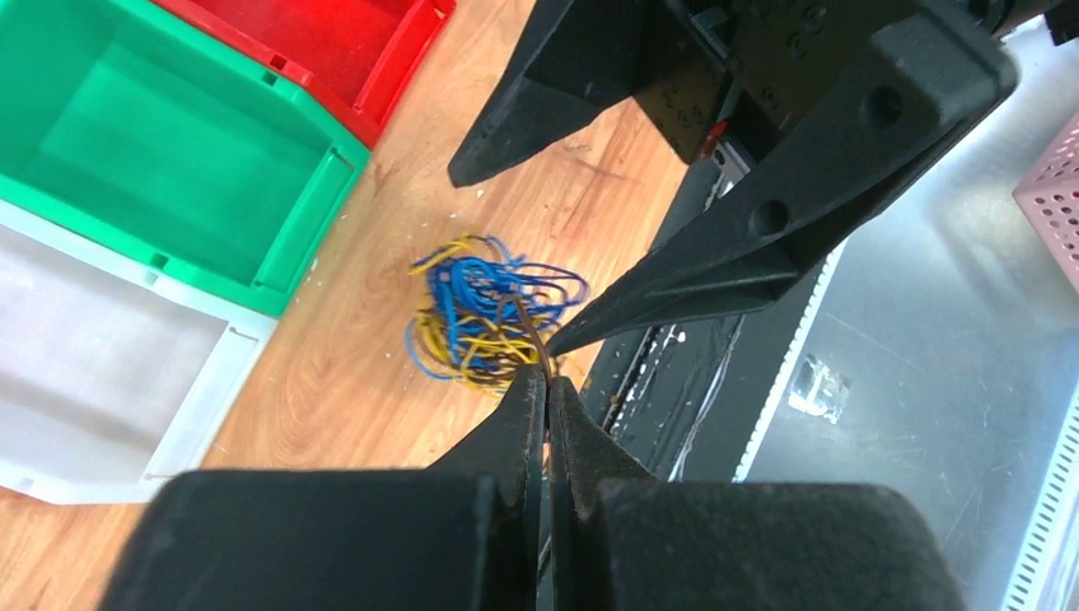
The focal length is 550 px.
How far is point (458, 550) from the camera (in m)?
0.034
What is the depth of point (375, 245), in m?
0.384
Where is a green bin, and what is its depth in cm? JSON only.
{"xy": [173, 153], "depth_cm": 34.7}
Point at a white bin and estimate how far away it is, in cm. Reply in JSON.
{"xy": [129, 350], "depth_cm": 33.9}
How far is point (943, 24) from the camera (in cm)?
9.8
